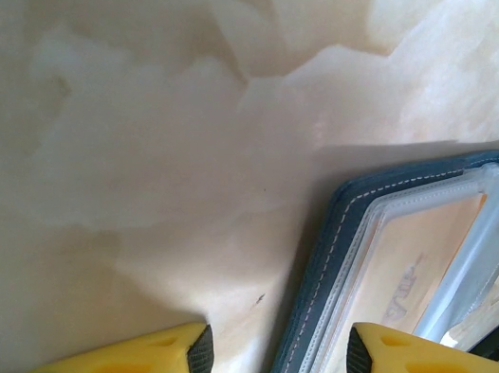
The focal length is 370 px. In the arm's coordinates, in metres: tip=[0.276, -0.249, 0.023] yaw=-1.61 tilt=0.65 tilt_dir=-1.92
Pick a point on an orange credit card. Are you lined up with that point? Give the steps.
Orange credit card: pixel (423, 267)
Where the gripper would land if lowered straight down: (255, 312)
Gap right in the picture ≈ 0.055 m
Gap up in the picture ≈ -0.005 m, after correcting for the viewing angle (in raw pixels, the point is above the landing spot)
Picture right, in the arm's axes = (cos(yaw), sin(yaw)) = (cos(-1.61), sin(-1.61)) = (-0.039, -0.999)
Picture up, in the arm's axes = (-sin(yaw), cos(yaw)) = (0.999, -0.039)
Move = gap right × picture right + gap up × picture up = 0.055 × (-0.039, -0.999) + (-0.005) × (0.999, -0.039) = (-0.007, -0.055) m
Goal = tip + move = (0.276, -0.249) + (-0.007, -0.055) = (0.269, -0.304) m
Distance to move = √((-0.007)² + (-0.055)²) = 0.055 m
Lined up (within 0.02 m)? 0.055 ≥ 0.02, so no
